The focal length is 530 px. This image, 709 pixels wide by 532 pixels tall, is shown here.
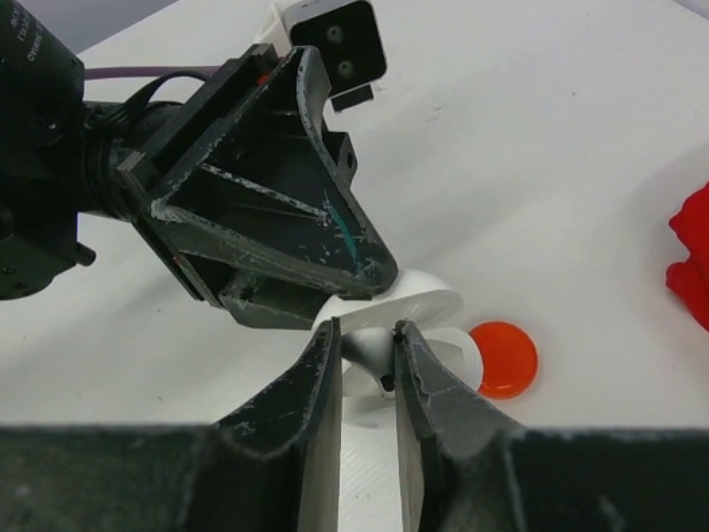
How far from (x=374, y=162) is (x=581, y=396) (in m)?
0.237

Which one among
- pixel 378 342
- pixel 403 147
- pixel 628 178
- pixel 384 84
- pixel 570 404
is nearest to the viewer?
pixel 378 342

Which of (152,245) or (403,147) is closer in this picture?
(152,245)

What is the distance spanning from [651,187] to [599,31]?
6.90 inches

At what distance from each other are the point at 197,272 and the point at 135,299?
0.240 metres

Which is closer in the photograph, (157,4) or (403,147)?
(403,147)

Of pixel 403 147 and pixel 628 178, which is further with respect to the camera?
pixel 403 147

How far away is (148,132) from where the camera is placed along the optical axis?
0.214m

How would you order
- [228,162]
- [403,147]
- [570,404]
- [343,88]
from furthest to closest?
[403,147] > [570,404] > [343,88] > [228,162]

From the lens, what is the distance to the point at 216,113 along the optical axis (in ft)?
0.665

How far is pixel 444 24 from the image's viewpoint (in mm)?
500

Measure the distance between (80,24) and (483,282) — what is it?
54.5 cm

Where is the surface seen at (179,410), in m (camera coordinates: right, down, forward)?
(-0.117, 0.097, 0.357)

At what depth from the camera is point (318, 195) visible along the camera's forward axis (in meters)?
0.176

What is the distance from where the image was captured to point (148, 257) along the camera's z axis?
42.5 cm

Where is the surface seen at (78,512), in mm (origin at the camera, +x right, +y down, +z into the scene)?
(-16, 14, 31)

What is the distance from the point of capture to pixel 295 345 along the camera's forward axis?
365mm

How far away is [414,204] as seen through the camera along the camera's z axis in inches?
16.00

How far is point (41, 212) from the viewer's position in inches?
9.91

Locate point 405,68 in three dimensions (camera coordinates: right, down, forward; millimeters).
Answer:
(47, -181, 481)

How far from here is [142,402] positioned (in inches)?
14.35

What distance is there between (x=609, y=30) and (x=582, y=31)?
23mm

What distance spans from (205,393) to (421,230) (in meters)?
0.191
